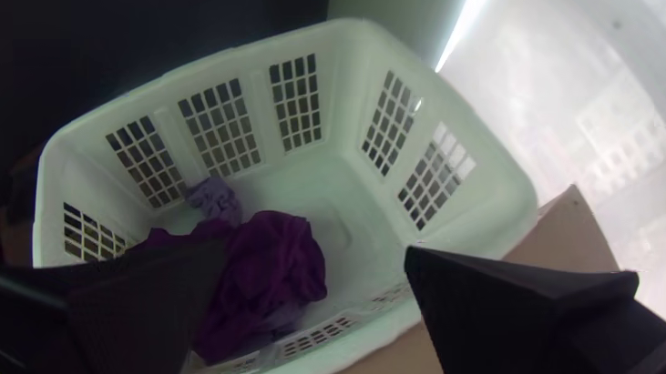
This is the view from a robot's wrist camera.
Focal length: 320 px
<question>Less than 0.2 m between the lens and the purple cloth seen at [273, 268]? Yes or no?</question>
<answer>no</answer>
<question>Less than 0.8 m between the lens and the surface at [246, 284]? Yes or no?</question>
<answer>yes</answer>
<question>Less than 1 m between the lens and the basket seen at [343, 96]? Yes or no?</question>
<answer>yes</answer>
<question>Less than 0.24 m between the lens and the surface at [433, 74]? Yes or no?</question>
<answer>no</answer>
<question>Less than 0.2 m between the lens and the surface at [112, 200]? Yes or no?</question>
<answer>no</answer>
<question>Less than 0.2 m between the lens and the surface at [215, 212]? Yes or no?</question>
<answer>no</answer>
